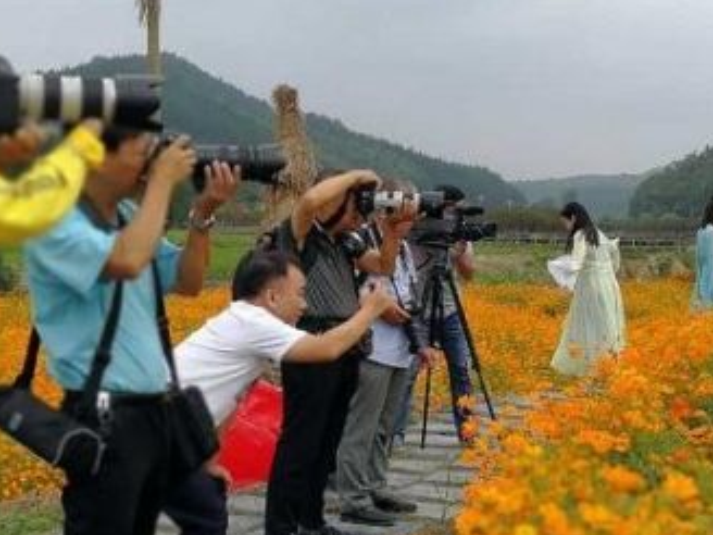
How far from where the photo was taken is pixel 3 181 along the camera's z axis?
93.9 inches

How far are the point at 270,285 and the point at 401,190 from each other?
4.03 ft

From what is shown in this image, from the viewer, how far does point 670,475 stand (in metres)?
3.13

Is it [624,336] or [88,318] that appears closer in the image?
[88,318]

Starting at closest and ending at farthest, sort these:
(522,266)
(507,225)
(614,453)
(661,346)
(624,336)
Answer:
(614,453) < (661,346) < (624,336) < (522,266) < (507,225)

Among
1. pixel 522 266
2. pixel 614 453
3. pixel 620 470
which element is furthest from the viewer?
pixel 522 266

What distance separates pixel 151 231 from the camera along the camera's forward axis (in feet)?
9.71

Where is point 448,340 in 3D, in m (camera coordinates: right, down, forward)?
(0.55, 0.43, 7.22)

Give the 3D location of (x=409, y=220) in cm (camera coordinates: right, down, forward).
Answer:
(25, -22, 573)

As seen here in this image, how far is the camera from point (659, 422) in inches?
178

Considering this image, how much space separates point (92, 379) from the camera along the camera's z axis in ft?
10.3

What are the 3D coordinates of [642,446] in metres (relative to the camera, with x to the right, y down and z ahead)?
(1.05, 0.66, 4.41)

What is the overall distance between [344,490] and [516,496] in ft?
9.49

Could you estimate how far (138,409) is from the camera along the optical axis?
323 centimetres

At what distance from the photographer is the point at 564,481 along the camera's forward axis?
3375 mm

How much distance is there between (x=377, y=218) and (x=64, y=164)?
11.8ft

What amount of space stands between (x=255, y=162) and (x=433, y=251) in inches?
144

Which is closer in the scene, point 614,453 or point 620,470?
point 620,470

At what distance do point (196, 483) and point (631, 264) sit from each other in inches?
958

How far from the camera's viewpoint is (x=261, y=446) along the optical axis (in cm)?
618

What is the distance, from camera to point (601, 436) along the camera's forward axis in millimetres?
3859

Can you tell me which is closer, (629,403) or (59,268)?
(59,268)

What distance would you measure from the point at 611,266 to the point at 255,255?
215 inches
